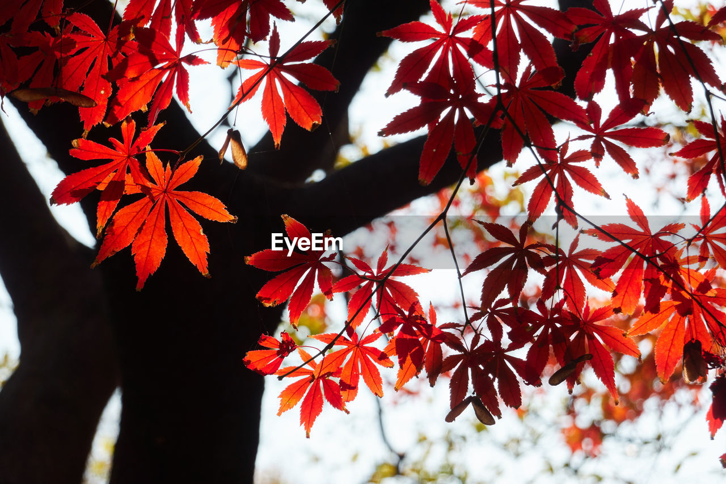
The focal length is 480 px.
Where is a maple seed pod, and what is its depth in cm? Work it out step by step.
Position in the image: (53, 93)
Edge pixels: (11, 92), (95, 101)
Size in pixels = sqrt((95 - 11)^2 + (101 - 92)^2) = 84 px
Actual size: about 4.5 cm
Distance from the camera = focal length * actual size / size in pixels = 480 * 4.5 / 84 = 25.7 cm
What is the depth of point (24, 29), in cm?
29.9
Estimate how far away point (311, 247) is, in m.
0.335
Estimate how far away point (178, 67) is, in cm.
30.9
